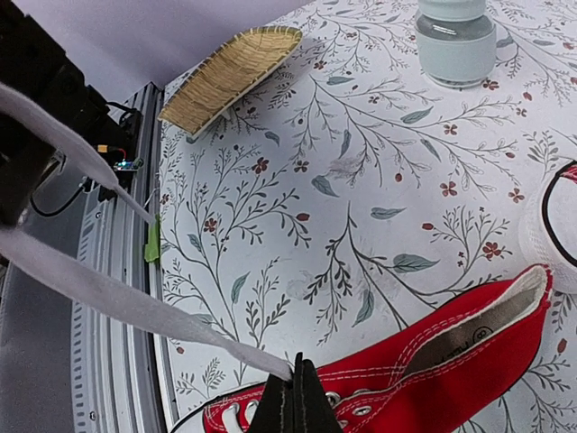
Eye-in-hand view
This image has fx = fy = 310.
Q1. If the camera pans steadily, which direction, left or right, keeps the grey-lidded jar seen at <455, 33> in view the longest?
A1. right

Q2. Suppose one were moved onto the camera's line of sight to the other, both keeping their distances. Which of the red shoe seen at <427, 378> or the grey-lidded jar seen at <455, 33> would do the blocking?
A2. the red shoe

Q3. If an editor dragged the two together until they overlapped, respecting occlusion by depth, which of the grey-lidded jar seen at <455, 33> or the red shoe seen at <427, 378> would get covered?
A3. the grey-lidded jar

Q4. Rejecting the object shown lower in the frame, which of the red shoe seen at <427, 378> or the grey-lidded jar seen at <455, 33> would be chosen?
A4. the grey-lidded jar

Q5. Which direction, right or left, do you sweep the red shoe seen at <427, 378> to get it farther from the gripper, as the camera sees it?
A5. right

